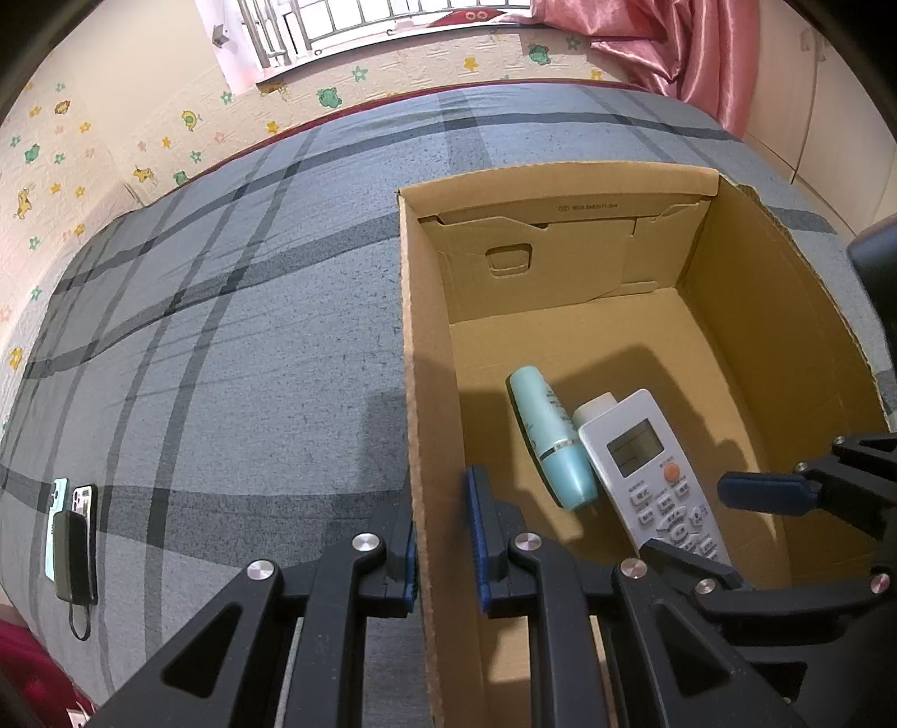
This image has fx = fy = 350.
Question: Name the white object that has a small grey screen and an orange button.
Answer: A remote control

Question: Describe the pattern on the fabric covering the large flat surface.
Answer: Dark plaid stripes on grey-blue

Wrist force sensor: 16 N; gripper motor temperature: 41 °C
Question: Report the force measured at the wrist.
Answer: The wrist force sensor reads 16 N.

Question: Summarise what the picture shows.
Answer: Black gripper jaws are positioned at the wall of an open cardboard box holding a white remote control and a teal bottle, on a surface covered with grey plaid fabric.

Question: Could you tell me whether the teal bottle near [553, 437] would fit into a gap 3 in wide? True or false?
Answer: True.

